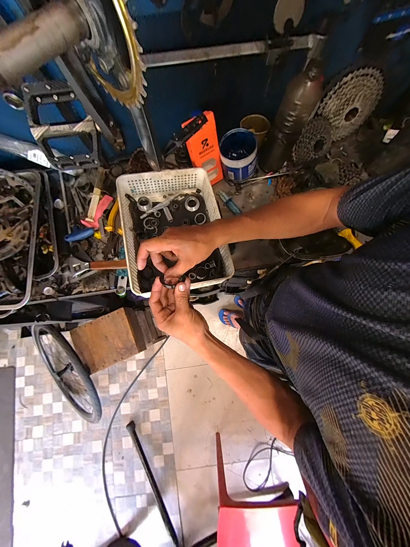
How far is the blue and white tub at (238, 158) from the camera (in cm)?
57.7
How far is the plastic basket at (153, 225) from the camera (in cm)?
52.6
